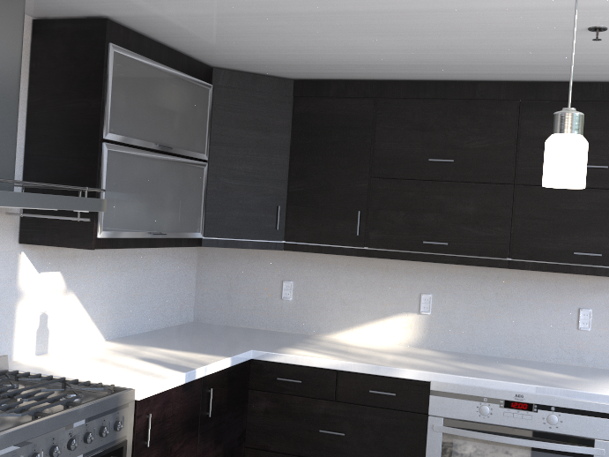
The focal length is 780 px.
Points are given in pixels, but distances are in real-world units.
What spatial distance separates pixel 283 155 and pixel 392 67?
792mm

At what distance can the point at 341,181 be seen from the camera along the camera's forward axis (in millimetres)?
4050

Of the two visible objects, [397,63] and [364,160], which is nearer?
[397,63]

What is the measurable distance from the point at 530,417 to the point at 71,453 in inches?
75.8

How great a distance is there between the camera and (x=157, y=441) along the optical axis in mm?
3035

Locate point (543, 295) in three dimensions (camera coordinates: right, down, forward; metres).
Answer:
(1.24, 0.35, 4.03)

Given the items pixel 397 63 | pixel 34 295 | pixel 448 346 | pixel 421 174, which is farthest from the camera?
pixel 448 346

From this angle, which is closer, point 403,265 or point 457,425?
point 457,425

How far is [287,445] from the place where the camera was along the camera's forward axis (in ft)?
12.4

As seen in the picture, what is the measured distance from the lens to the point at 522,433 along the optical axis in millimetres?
3384

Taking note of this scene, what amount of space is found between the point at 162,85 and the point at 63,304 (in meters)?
1.07

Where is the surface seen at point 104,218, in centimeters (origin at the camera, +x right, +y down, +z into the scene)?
(-80, -4, 314)

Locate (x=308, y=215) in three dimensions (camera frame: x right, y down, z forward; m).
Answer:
(0.02, -0.07, 4.11)

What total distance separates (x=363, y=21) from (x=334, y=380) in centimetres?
170

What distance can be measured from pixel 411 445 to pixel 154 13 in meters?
2.18

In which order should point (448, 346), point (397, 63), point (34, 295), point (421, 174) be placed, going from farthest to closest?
point (448, 346) > point (421, 174) > point (397, 63) > point (34, 295)

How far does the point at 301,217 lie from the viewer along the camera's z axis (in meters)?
4.12

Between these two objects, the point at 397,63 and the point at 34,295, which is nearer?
the point at 34,295

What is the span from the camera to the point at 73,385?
2.92m

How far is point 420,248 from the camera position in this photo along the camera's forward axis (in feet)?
12.8

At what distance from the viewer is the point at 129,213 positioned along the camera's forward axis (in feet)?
10.9

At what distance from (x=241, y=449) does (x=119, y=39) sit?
1995mm

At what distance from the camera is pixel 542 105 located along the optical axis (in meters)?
3.72
